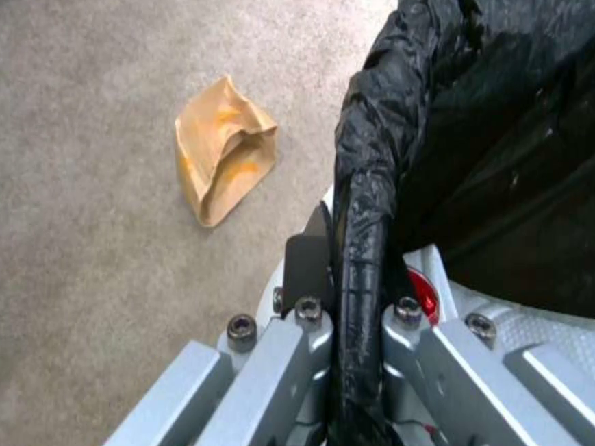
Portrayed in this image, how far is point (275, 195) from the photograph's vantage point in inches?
21.17

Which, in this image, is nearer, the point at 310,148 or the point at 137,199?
the point at 137,199

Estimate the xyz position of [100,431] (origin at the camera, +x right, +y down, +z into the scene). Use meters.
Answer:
(-0.214, 0.170, 0.367)

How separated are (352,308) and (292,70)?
620 millimetres

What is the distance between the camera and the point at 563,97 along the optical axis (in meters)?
0.165

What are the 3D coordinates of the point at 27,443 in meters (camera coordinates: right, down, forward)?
(-0.279, 0.171, 0.350)

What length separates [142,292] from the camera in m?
0.434

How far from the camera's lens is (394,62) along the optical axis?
117 mm

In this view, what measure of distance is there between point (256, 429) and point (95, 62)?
0.642 m

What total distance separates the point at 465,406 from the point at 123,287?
1.457 ft

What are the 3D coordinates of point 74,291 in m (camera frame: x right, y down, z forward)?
(-0.274, 0.063, 0.417)

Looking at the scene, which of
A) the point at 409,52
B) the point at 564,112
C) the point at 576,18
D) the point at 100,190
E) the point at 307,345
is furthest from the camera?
the point at 100,190

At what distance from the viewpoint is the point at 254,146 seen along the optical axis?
0.539 m

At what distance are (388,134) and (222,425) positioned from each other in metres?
0.082

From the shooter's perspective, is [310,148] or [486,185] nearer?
[486,185]

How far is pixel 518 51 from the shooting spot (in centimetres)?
14.0

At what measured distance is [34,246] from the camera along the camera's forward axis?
0.430 meters

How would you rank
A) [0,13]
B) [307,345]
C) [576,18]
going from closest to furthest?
[307,345] < [576,18] < [0,13]

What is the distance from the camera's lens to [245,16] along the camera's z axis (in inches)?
27.43

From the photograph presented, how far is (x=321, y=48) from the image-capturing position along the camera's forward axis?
0.708 metres

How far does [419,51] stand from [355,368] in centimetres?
8.7

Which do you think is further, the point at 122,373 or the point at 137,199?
the point at 137,199

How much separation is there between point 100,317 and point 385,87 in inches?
16.52
